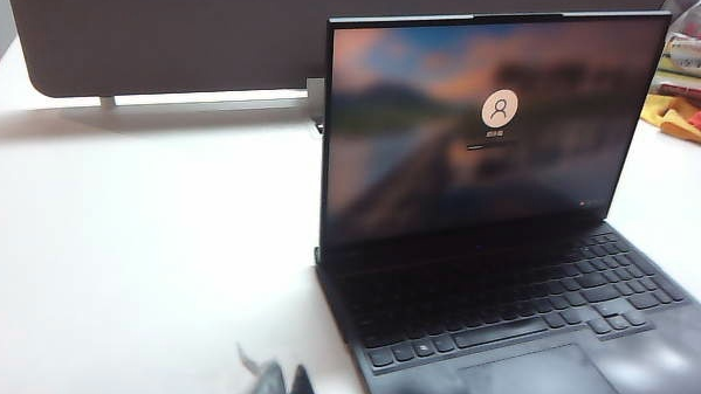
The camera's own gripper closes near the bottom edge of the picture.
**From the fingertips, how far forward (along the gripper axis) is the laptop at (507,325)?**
296mm

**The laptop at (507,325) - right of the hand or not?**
Yes

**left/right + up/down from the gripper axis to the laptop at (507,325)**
Right: 163mm; down: 280mm

